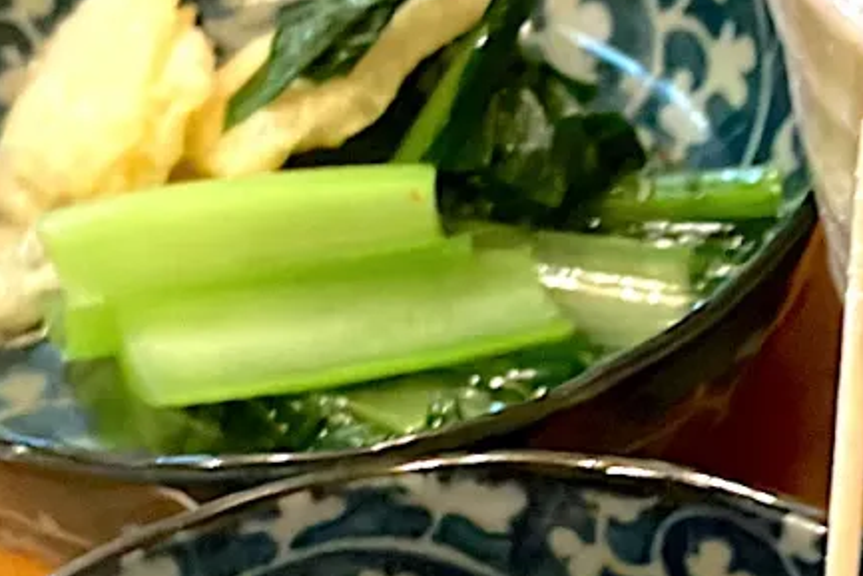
Find the distance between the wooden toothpick at (846, 483) and the camera.
A) 12.0 centimetres
B) 22.6 centimetres
C) 80.0 centimetres
D) 42.6 centimetres
B
Depth of the green leafy vegetable at (341, 327) from the viewer?
A) 2.8 centimetres
B) 6.1 centimetres
C) 13.3 centimetres
D) 28.9 centimetres
D
